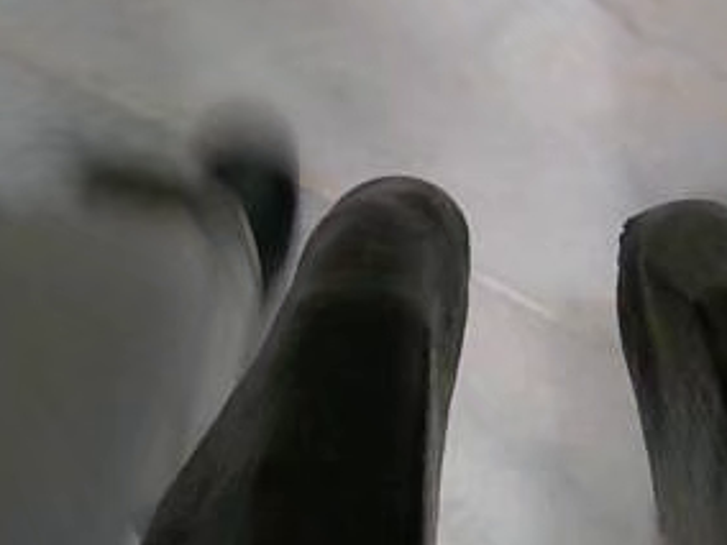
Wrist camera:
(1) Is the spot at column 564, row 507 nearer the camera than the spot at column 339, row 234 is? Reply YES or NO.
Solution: NO
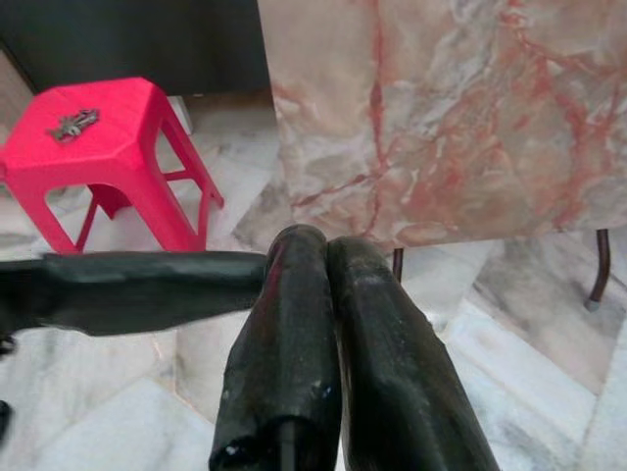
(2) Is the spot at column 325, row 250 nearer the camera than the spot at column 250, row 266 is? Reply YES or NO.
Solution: YES
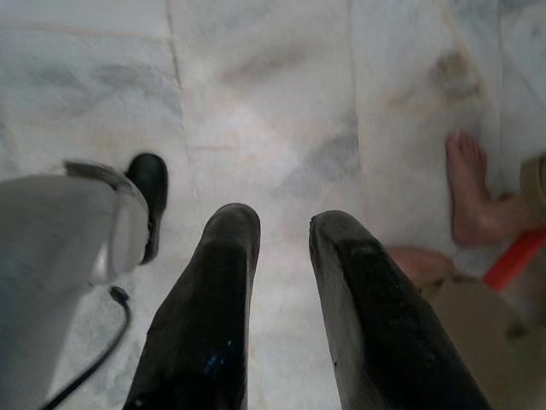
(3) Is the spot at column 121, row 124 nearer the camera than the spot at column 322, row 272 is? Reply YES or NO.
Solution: NO
